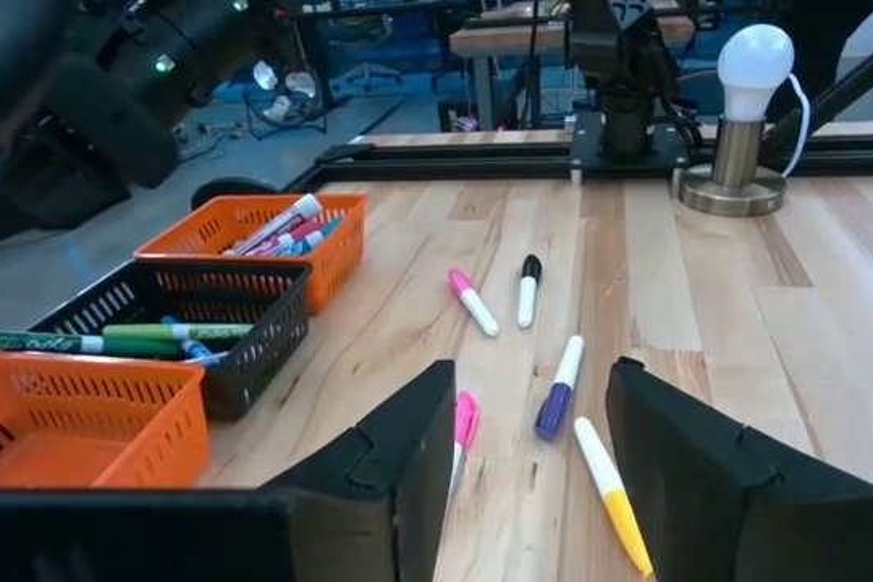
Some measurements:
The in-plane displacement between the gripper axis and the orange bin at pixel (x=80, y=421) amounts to 0.248 metres to the left and 0.116 metres down.
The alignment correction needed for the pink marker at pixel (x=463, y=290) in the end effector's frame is 0.029 metres to the left and 0.076 metres down.
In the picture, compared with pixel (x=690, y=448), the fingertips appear higher.
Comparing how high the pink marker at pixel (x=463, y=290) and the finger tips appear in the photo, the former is higher.
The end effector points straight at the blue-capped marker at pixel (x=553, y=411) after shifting 0.026 metres to the right and 0.101 metres down.
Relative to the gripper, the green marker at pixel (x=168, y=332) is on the left.
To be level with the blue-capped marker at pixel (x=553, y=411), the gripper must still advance 0.149 metres.
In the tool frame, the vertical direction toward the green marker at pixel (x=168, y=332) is down.
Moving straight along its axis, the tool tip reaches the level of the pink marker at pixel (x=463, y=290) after 0.278 metres.
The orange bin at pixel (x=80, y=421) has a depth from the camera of 0.302 metres.
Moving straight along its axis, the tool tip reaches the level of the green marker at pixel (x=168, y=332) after 0.220 metres.
